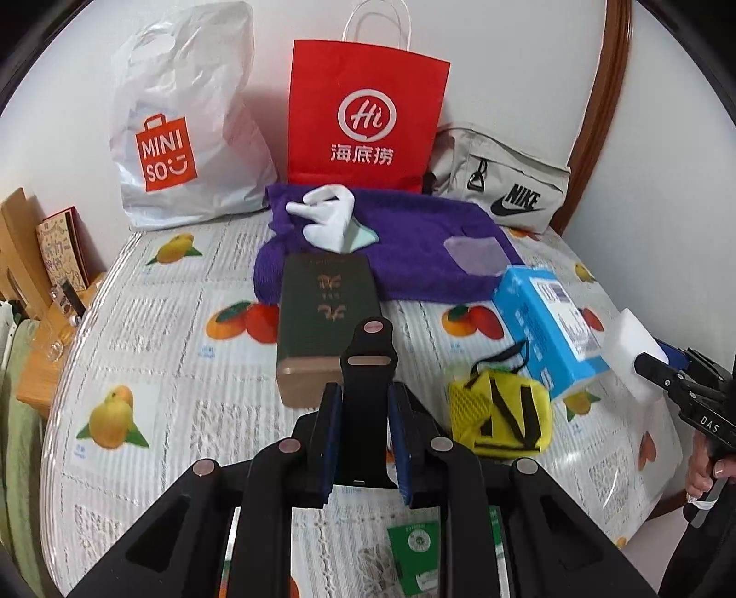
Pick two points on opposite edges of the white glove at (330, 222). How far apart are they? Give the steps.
True size ≈ 7.0 cm
Edges: (305, 238), (353, 209)
Apparent size = sqrt((353 - 305)^2 + (238 - 209)^2) = 56 px
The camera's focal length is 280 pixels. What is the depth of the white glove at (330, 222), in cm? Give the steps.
Depth = focal length * true size / apparent size = 280 * 7.0 / 56 = 35.0 cm
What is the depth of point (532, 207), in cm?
46.3
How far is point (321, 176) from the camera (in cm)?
40.2
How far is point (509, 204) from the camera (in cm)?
45.3
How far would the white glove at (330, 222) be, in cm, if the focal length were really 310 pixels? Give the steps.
Depth = focal length * true size / apparent size = 310 * 7.0 / 56 = 38.8 cm
